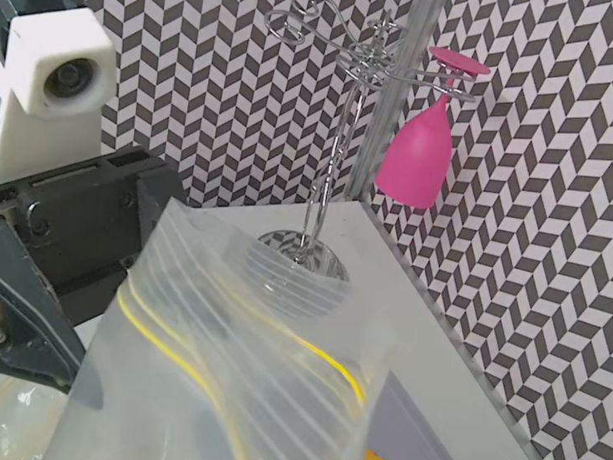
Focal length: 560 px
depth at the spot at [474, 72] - 77cm
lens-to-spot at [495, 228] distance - 79cm
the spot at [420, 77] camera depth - 83cm
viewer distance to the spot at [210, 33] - 76cm
